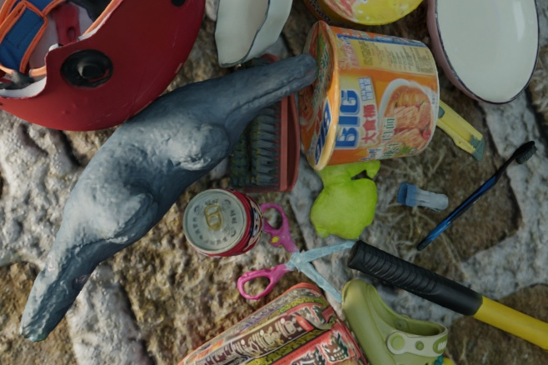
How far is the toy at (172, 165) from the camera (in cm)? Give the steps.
Opposite edges: (20, 334), (311, 56)
Actual span ~ 38.1 cm
Span in the image = sqrt((311 - 20)**2 + (334 - 56)**2) = 402 px
Focal length ~ 760 px
Distance from the camera = focal length * actual span / span in the image = 760 * 38.1 / 402 = 72.0 cm
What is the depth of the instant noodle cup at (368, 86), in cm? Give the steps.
Opposite edges: (320, 21), (320, 169)
Actual span ~ 15.2 cm
Span in the image = 169 - 21 = 148 px
Distance from the camera = focal length * actual span / span in the image = 760 * 15.2 / 148 = 78.1 cm
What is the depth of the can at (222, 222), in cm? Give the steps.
Opposite edges: (182, 222), (263, 222)
Actual span ~ 7.9 cm
Span in the image = 263 - 182 = 81 px
Distance from the camera = focal length * actual span / span in the image = 760 * 7.9 / 81 = 74.1 cm
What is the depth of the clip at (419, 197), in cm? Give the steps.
Opposite edges: (398, 192), (448, 205)
Actual span ~ 5.8 cm
Span in the image = sqrt((448 - 398)**2 + (205 - 192)**2) = 52 px
Distance from the camera = focal length * actual span / span in the image = 760 * 5.8 / 52 = 84.8 cm
